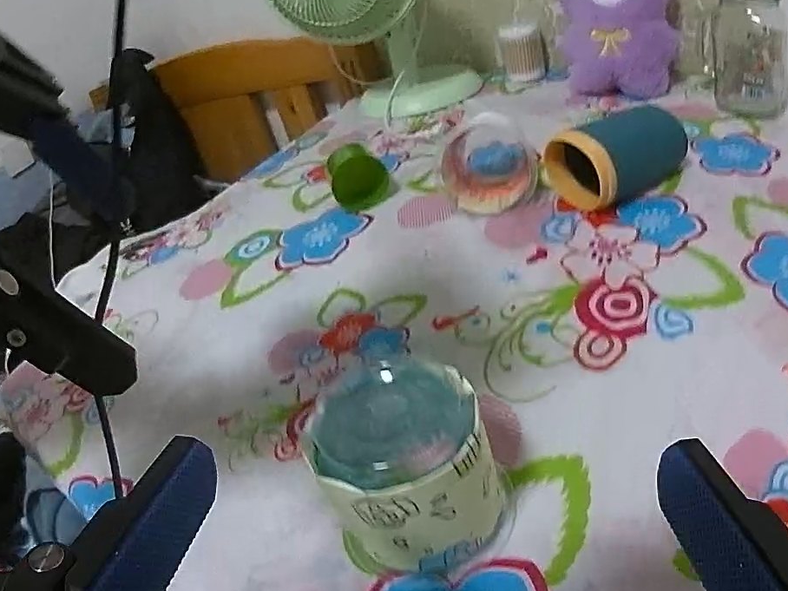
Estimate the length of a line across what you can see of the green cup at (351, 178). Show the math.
Physical size ≈ 5.0 cm
Edge pixels: (331, 189), (382, 163)
Size in pixels = √((382 − 331)² + (189 − 163)²) = 57 px
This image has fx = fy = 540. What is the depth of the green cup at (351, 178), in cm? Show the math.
Distance = focal length × physical size / size in pixels = 540 × 5.0 / 57 = 47.4 cm
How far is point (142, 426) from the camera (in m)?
0.306
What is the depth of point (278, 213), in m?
0.507
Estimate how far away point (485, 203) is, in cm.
42.1
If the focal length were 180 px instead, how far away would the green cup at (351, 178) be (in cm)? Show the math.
Distance = focal length × physical size / size in pixels = 180 × 5.0 / 57 = 15.8 cm
